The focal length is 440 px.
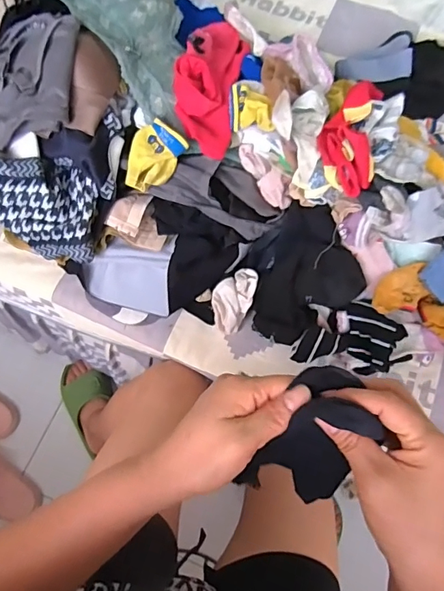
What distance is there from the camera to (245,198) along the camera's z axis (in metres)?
0.613

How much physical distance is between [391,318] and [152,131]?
39.9cm

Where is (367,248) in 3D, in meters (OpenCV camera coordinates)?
(0.202, -0.066, 0.615)

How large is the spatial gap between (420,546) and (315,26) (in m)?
0.992

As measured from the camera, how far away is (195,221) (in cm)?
60.0

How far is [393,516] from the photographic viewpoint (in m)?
0.272

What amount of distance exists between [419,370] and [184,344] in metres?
0.343

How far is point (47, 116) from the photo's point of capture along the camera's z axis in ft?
1.846

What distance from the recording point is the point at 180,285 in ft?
2.002

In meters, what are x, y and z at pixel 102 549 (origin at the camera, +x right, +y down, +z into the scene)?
(-0.083, 0.177, 0.308)

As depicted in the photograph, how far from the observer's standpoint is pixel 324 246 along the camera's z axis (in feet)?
1.982

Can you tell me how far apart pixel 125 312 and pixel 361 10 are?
846 millimetres

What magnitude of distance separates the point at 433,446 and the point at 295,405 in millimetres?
87

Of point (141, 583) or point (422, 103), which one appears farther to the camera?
point (422, 103)

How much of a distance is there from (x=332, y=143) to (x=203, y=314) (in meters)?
0.285

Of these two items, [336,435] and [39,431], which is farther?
[39,431]

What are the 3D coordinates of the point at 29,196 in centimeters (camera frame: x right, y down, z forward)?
(-24.4, -12.6, 56.2)

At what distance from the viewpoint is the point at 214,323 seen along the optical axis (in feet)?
2.117

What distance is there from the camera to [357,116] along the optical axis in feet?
1.916

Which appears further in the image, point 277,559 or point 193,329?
point 193,329

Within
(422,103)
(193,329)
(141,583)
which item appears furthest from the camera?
(422,103)

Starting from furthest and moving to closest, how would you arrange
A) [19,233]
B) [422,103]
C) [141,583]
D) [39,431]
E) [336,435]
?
[39,431]
[422,103]
[19,233]
[141,583]
[336,435]

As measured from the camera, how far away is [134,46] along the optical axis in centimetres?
59.0
